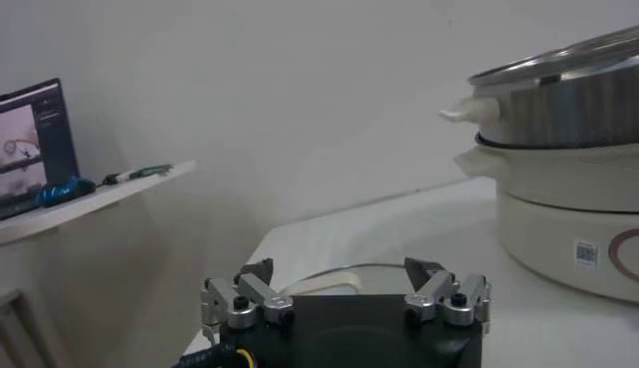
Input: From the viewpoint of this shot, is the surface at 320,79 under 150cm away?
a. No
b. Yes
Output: b
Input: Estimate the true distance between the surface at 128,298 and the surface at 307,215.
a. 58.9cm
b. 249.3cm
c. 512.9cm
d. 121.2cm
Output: a
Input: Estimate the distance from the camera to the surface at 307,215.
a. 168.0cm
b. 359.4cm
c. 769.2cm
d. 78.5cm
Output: d
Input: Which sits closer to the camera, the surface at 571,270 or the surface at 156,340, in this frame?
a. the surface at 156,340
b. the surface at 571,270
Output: b
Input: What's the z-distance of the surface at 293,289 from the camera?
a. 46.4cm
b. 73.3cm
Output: a
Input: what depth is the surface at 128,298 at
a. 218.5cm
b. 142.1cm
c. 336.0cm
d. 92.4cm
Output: d
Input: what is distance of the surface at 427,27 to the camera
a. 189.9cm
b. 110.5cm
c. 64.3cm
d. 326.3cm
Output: c
